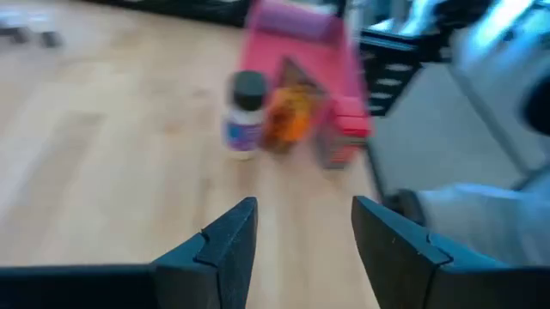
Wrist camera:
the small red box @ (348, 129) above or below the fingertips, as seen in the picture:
above
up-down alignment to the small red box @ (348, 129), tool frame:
2.7 cm down
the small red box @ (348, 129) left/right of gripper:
right
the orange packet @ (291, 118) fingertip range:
24.1 cm
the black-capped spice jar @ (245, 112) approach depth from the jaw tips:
20.5 cm
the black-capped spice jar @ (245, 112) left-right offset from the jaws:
4.6 cm to the left
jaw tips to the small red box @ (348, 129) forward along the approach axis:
22.8 cm
